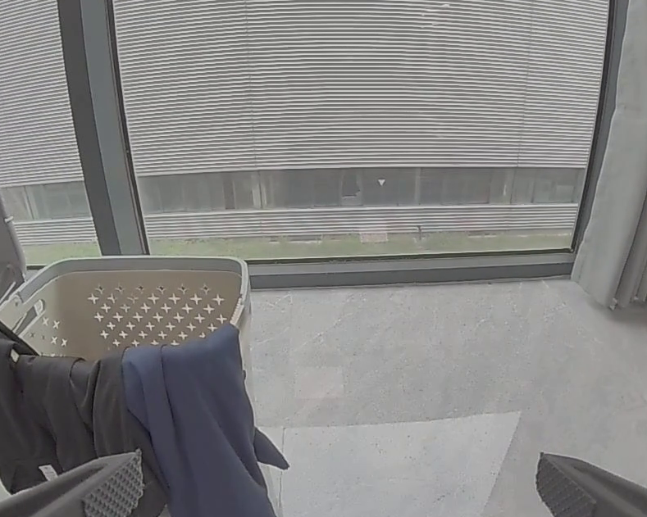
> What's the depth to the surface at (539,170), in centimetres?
The depth of the surface at (539,170) is 123.3 centimetres.
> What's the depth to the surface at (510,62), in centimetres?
The depth of the surface at (510,62) is 108.0 centimetres.
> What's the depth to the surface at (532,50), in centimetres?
The depth of the surface at (532,50) is 106.3 centimetres.
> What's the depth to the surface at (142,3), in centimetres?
The depth of the surface at (142,3) is 96.8 centimetres.
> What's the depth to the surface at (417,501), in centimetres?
The depth of the surface at (417,501) is 64.8 centimetres.
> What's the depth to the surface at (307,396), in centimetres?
The depth of the surface at (307,396) is 88.5 centimetres.
